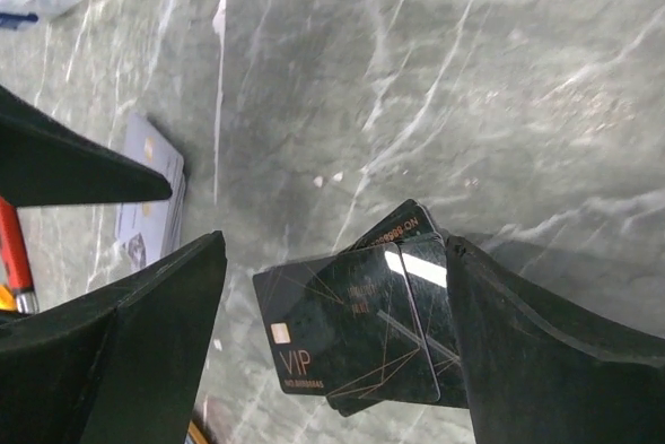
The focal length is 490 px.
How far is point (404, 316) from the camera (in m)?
0.166
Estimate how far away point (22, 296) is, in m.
0.473
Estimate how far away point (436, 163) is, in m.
0.154
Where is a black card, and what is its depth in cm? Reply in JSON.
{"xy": [341, 323], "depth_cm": 18.5}
